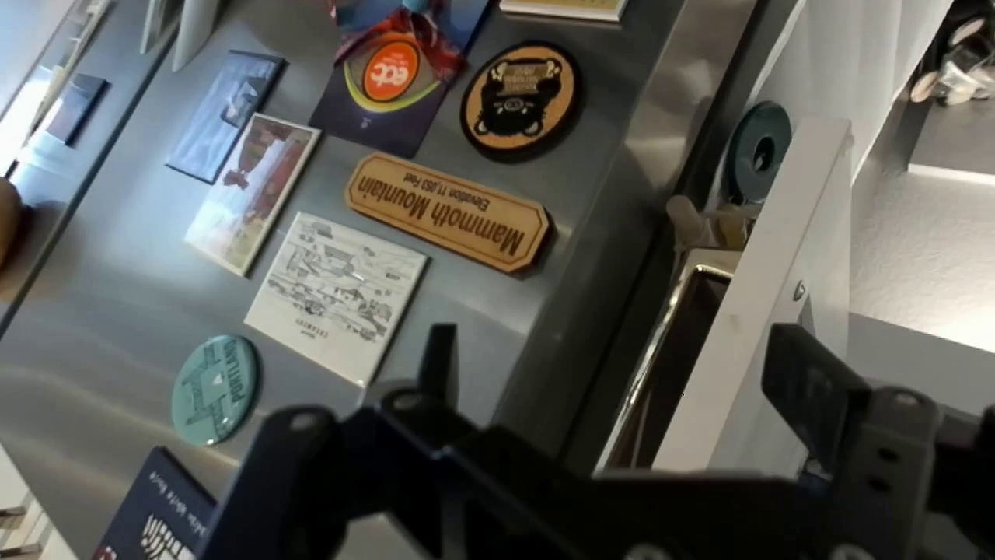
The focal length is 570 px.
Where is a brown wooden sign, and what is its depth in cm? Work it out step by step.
Position in the image: (448, 211)
Edges: (436, 244), (461, 179)
Apparent size = √((461 − 436)² + (244 − 179)²) = 70 px
Physical size ≈ 3.1 cm
Distance = focal length × physical size / apparent size = 570 × 3.1 / 70 = 25.2 cm
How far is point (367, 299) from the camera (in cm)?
25.8
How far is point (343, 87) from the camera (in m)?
0.322
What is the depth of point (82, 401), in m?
0.339
